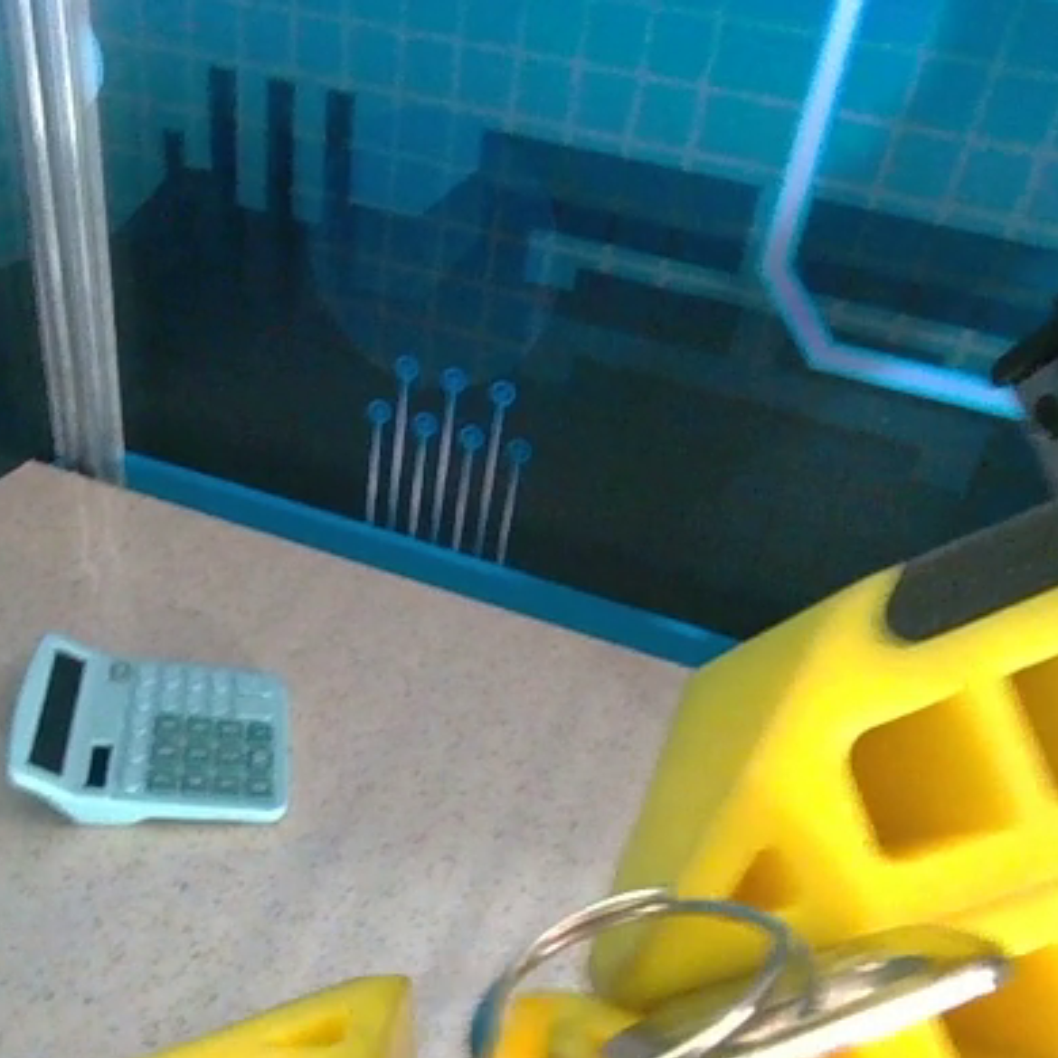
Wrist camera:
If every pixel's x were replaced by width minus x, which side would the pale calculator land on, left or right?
right
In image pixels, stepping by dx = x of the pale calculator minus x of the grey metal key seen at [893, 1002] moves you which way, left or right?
left
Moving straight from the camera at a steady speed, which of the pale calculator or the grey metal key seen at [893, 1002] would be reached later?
the pale calculator
